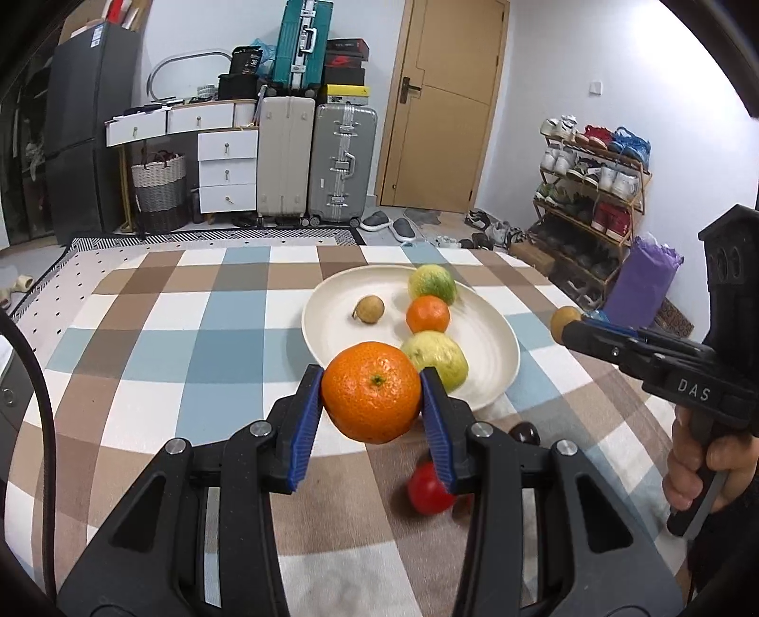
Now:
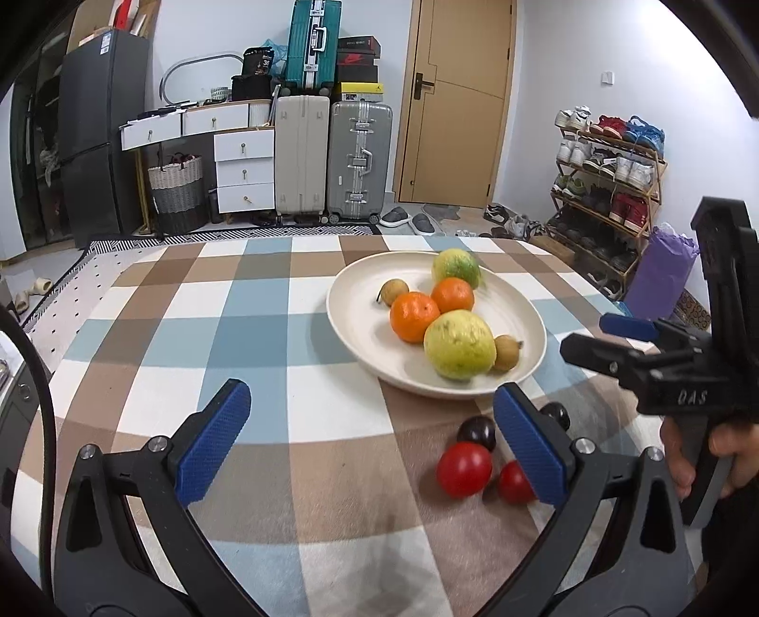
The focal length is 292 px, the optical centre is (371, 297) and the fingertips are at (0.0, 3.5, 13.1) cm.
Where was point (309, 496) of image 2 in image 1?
[286, 510]
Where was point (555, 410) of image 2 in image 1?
[526, 429]
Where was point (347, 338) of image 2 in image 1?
[321, 355]
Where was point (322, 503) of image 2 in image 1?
[298, 517]
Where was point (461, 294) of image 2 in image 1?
[437, 313]
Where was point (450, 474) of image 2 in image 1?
[421, 491]
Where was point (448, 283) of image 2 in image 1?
[424, 301]
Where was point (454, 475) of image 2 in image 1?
[424, 491]
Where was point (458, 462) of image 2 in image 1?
[428, 479]
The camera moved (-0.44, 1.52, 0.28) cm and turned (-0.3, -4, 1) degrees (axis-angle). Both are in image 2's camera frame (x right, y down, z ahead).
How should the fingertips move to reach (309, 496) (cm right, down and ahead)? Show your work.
Same point in image 1: (286, 510)
Lens distortion: too large to triangulate
Estimated depth ~ 14.5 cm
Right of the camera ~ -3.8 cm
Down from the camera ~ 12.1 cm
From the fingertips = (right, down, depth) - fingertips = (-3.8, 12.1, 14.5) - (0.0, 3.5, 13.1) = (-3.8, 8.6, 1.4) cm
Would the fingertips close on that exact spot? no
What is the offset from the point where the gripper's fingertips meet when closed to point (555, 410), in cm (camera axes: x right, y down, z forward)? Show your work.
Same point in image 1: (526, 429)
Lens distortion: too large to triangulate
Estimated depth ~ 18.0 cm
Right of the camera ~ 14.2 cm
Down from the camera ~ 8.7 cm
From the fingertips = (right, down, depth) - fingertips = (14.2, 8.7, 18.0) - (0.0, 3.5, 13.1) = (14.2, 5.2, 4.9) cm
Would the fingertips close on that exact spot? no
